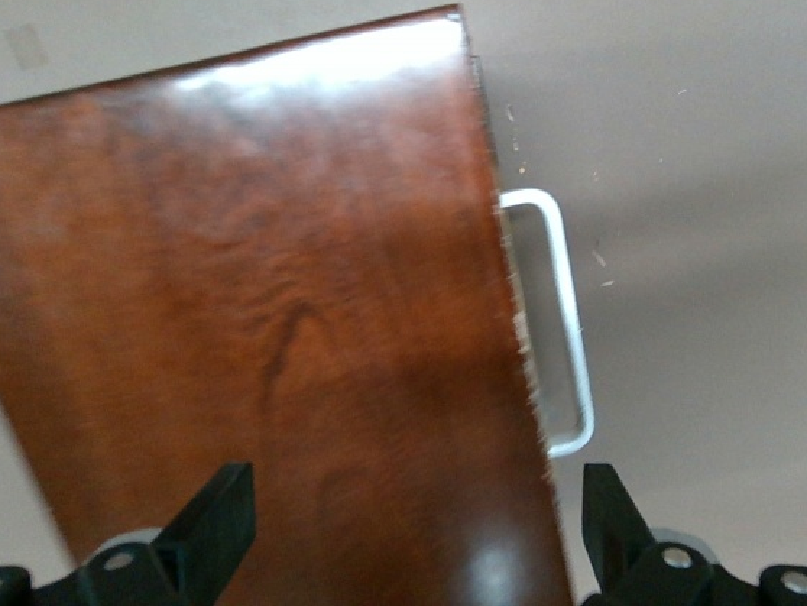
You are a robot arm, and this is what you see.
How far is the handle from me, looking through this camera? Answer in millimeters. ~461 mm
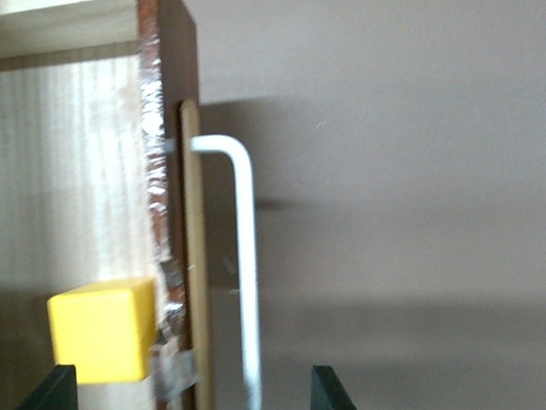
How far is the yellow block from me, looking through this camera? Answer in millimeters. ~202 mm
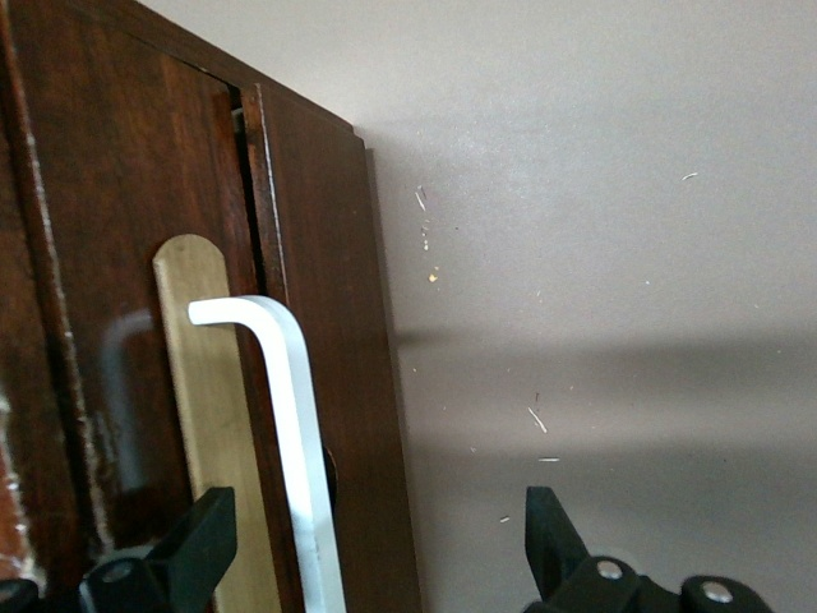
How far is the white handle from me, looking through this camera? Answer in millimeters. ~145 mm
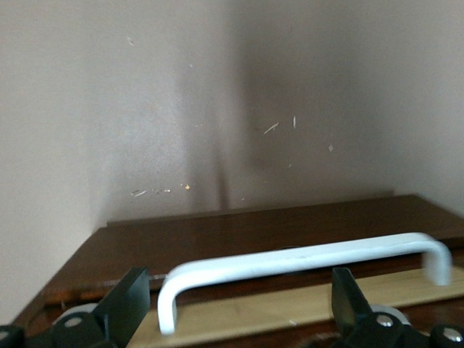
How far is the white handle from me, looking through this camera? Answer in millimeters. ~162 mm
